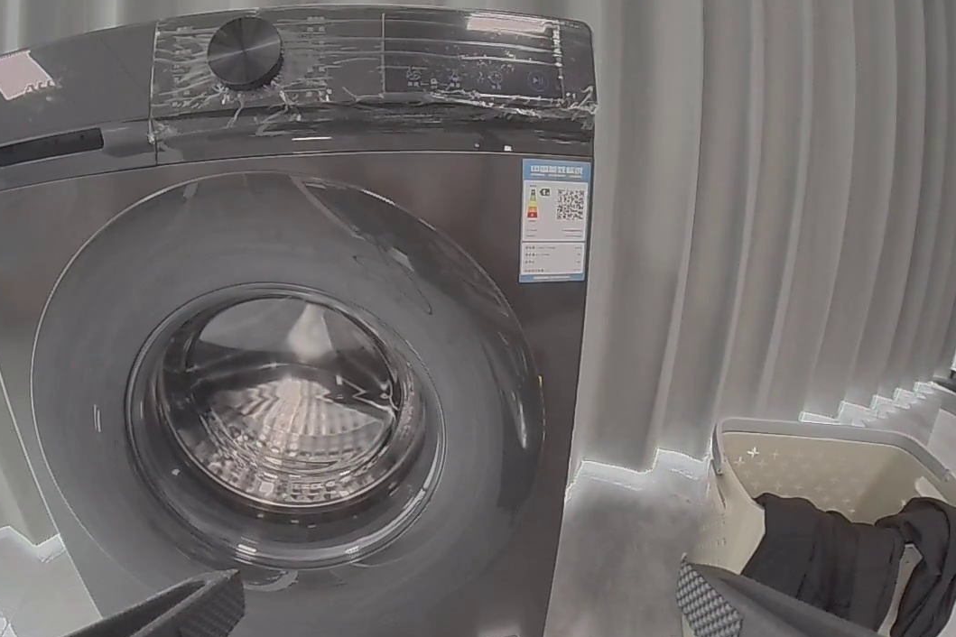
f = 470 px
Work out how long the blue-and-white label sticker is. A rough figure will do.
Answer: approx. 11 cm
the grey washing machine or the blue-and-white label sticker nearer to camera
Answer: the grey washing machine
